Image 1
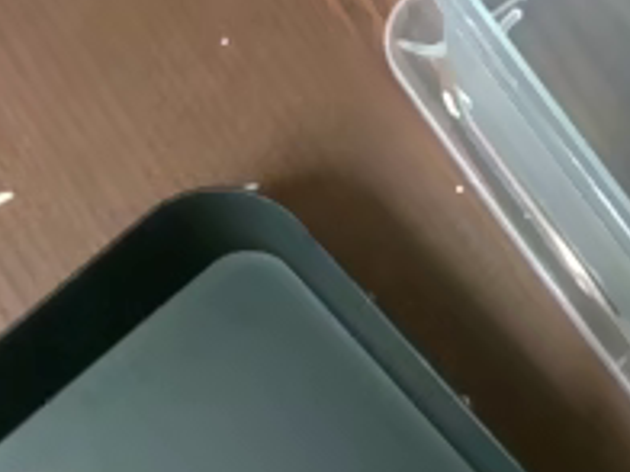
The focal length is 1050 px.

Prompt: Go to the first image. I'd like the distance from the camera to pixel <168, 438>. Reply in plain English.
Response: Pixel <168, 438> sits about 29.6cm away.

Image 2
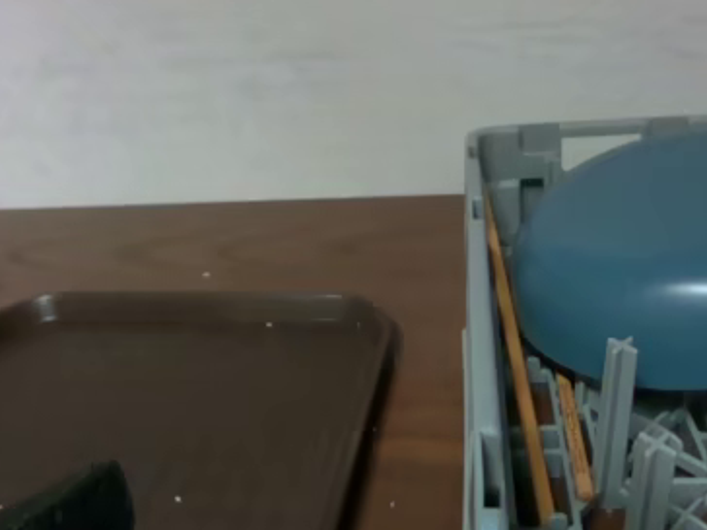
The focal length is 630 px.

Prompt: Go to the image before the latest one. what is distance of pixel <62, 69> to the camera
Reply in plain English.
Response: Depth: 31.8cm.

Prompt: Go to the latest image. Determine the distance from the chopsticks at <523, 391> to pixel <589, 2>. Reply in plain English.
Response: Roughly 36.4cm in a straight line.

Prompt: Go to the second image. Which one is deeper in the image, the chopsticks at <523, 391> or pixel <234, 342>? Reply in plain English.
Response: That would be pixel <234, 342>.

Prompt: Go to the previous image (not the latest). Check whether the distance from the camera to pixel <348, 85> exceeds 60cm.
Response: nope

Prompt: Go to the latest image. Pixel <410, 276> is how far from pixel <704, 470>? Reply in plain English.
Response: Just about 25.9cm.

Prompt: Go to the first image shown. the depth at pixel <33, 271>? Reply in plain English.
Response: It's about 30.8cm away.

